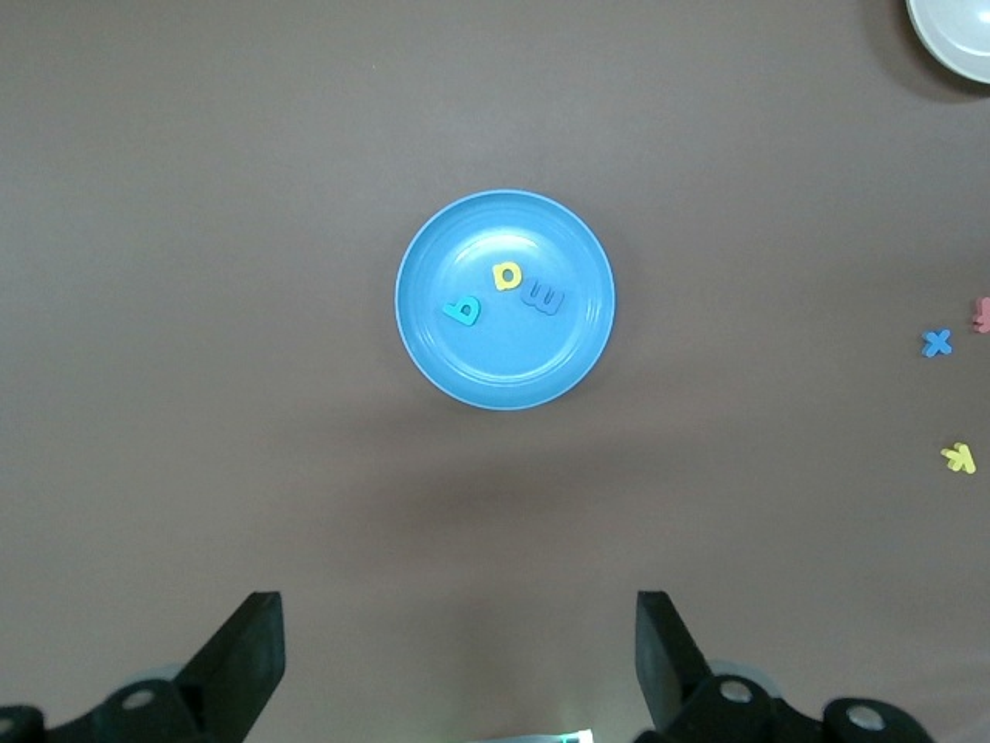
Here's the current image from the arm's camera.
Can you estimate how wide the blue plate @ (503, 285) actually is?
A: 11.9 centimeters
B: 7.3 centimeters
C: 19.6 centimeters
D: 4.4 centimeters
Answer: C
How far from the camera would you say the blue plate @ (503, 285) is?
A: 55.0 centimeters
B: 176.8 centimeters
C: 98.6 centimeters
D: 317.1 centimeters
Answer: A
